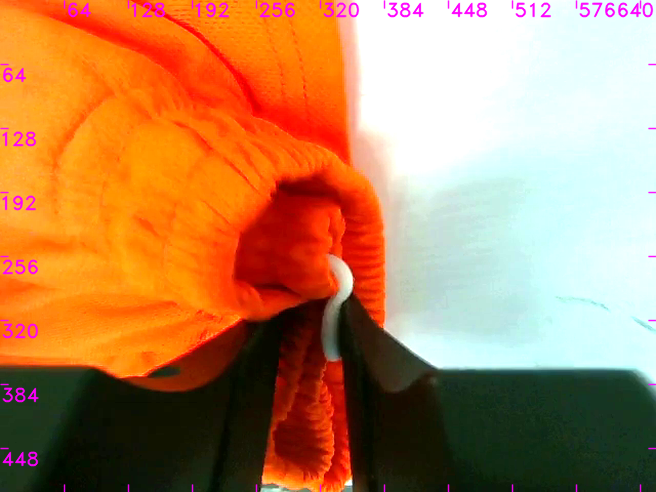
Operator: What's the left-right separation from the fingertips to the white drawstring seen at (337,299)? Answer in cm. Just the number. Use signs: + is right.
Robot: 0.9
